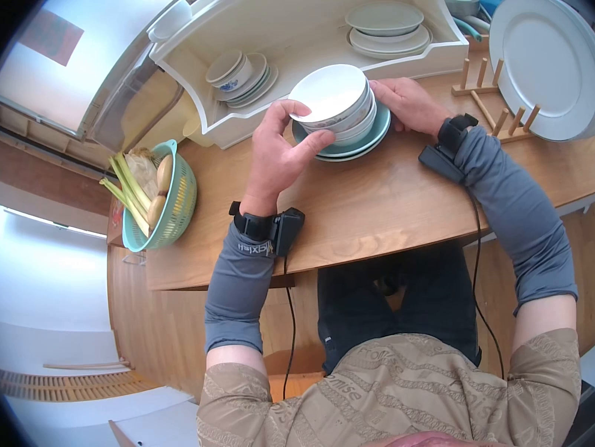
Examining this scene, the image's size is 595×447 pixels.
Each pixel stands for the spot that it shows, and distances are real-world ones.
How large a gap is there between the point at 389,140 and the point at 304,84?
16.3cm

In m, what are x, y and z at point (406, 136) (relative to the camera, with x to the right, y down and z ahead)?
(0.174, -0.143, 0.322)

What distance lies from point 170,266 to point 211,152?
11.82 inches

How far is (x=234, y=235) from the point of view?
0.317m

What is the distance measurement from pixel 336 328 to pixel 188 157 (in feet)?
1.985

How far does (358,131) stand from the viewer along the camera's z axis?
27.6 centimetres

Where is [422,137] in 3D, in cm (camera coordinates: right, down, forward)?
(19.7, -13.9, 30.8)

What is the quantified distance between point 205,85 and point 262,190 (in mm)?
430

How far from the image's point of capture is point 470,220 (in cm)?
25.6

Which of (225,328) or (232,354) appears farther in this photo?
(225,328)

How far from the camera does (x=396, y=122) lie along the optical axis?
12.18 inches

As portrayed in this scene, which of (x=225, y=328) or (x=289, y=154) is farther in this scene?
(x=225, y=328)

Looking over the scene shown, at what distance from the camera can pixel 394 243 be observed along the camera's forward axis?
298 mm

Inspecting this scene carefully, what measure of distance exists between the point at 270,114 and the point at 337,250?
211 mm

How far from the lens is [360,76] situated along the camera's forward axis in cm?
23.6

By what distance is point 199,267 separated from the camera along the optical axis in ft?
1.484

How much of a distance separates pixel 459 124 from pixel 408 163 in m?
0.110

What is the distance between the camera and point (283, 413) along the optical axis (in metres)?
0.204

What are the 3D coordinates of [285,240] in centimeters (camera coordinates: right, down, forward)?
(-1.8, 2.4, 32.8)

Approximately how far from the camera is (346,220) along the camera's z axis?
337mm
